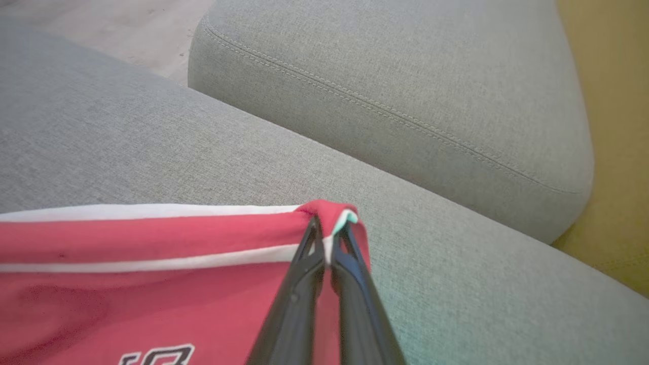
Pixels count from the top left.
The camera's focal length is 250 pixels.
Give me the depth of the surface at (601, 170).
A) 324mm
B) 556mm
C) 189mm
A

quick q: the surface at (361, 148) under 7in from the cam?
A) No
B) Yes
A

